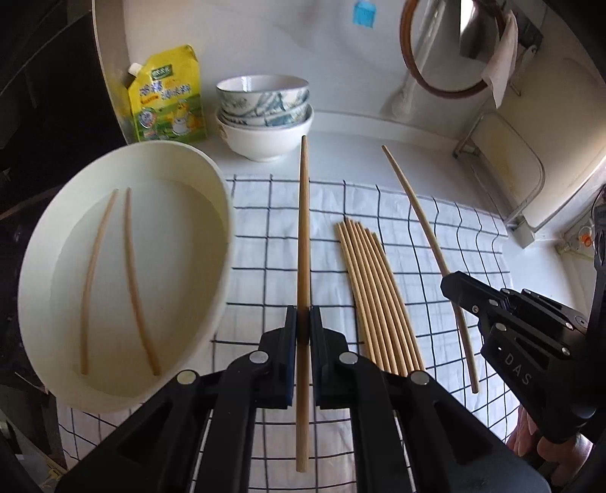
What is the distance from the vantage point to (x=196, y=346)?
125mm

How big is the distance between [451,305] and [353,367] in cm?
24.9

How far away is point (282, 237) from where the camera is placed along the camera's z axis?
0.260 meters

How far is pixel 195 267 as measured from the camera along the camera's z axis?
0.678ft

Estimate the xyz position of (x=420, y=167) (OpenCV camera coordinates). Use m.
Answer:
(0.224, -0.166, 0.382)

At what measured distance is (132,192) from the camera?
0.777 ft

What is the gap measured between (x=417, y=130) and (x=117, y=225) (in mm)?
539

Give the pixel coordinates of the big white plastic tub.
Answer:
[224,234]

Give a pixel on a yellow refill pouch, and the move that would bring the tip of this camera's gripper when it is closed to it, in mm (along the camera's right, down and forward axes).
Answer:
(166,94), offset (-214, -285, 124)

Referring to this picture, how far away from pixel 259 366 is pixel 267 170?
0.968 ft

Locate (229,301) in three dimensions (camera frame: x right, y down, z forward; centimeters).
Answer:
(-7.3, 4.7, 21.9)

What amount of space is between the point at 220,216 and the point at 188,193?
5.8 centimetres

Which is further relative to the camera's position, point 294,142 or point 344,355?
point 294,142

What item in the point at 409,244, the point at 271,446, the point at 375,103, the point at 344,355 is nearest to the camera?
the point at 344,355

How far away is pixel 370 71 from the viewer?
28.7 centimetres

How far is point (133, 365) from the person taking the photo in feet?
0.496

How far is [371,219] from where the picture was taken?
0.290 m

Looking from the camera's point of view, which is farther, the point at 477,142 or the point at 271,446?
the point at 477,142

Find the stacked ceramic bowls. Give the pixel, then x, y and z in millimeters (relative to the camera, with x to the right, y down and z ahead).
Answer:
[265,118], at (-43, -155, 230)

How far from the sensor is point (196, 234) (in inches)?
8.81
